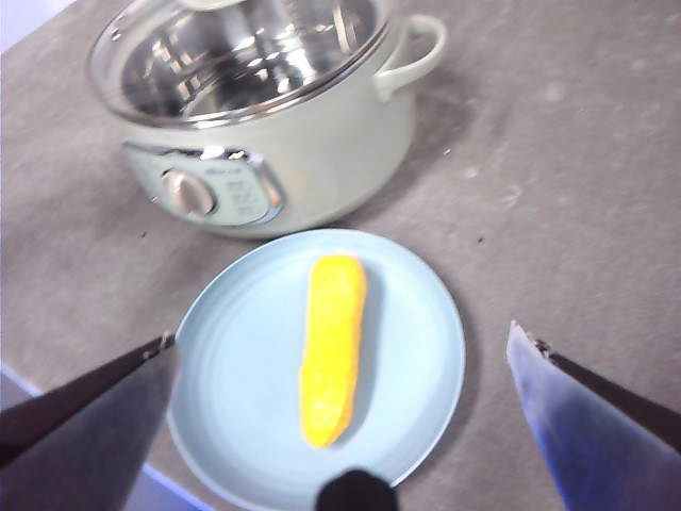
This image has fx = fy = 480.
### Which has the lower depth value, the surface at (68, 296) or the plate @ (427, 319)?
The plate @ (427, 319).

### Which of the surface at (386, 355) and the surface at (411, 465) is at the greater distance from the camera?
The surface at (386, 355).

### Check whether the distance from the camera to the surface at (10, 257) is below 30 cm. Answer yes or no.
No.

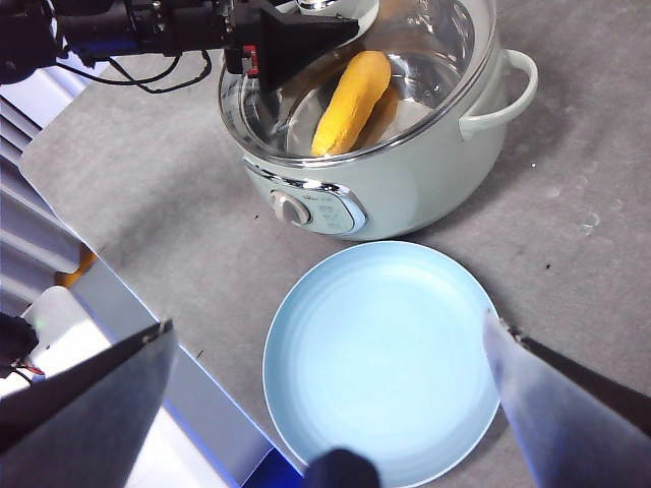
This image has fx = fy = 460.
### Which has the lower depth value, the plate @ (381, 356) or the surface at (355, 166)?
The surface at (355, 166).

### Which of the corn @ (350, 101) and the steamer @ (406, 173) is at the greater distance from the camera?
The corn.

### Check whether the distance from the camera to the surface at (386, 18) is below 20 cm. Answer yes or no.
No.

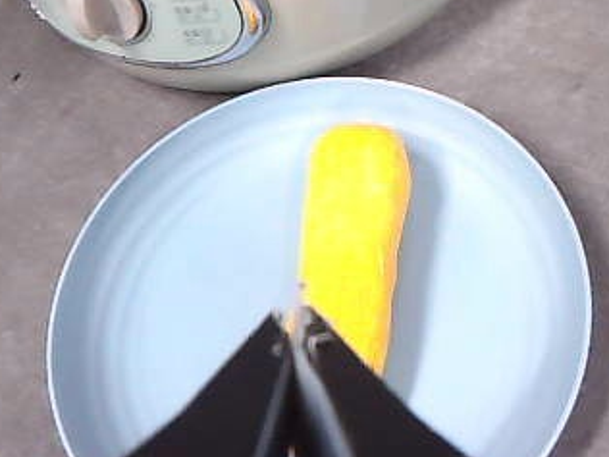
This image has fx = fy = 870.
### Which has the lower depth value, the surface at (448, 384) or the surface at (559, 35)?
The surface at (448, 384).

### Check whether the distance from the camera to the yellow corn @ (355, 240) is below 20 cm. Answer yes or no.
No.

